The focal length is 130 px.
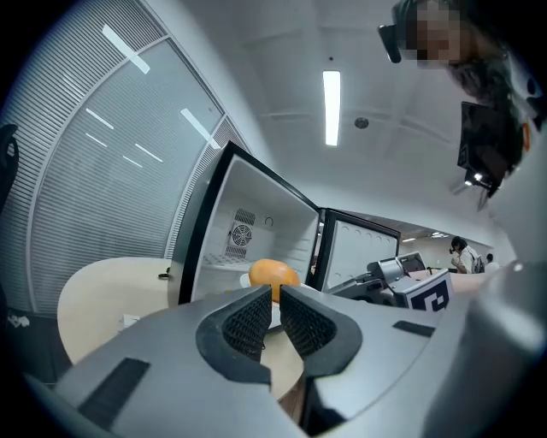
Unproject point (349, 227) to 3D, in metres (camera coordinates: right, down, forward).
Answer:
(0.282, 0.030, 0.445)

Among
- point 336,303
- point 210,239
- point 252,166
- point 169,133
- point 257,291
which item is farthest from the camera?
point 169,133

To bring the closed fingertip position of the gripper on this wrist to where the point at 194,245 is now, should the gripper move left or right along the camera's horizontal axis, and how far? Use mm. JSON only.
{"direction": "left", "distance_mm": 142}

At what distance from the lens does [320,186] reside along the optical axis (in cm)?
270.0

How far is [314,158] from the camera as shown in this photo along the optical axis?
2877mm

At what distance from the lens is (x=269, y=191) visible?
361 mm

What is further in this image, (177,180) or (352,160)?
(352,160)

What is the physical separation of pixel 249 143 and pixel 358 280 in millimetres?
2146

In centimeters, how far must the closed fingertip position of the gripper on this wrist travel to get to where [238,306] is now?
5.0

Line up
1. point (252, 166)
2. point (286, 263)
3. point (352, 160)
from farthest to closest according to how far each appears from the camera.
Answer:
point (352, 160)
point (286, 263)
point (252, 166)

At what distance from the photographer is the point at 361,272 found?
41.5cm

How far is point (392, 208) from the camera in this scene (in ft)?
6.984

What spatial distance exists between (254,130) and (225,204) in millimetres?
1983

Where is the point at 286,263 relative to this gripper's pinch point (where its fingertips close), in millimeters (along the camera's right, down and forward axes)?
(42, 123, 390)

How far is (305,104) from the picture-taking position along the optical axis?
1671 mm

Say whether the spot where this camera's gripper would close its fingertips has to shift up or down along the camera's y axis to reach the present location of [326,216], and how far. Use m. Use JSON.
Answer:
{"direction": "up", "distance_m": 0.065}

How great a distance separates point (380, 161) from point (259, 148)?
103.60 inches

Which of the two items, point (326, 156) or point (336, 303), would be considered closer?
point (336, 303)

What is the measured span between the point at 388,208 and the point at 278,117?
2834 millimetres

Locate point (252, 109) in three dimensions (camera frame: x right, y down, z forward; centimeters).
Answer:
(-34.2, -176.0, 166.1)

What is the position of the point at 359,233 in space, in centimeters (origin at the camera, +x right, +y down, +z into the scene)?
(32.8, 5.4, 44.3)

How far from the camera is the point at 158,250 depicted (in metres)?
0.885

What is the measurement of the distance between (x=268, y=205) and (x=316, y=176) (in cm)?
266.3

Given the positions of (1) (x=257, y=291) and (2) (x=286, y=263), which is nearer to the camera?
(1) (x=257, y=291)

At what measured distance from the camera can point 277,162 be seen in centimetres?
276.7

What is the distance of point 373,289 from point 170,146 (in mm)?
1412

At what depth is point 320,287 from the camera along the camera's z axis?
1.303 feet
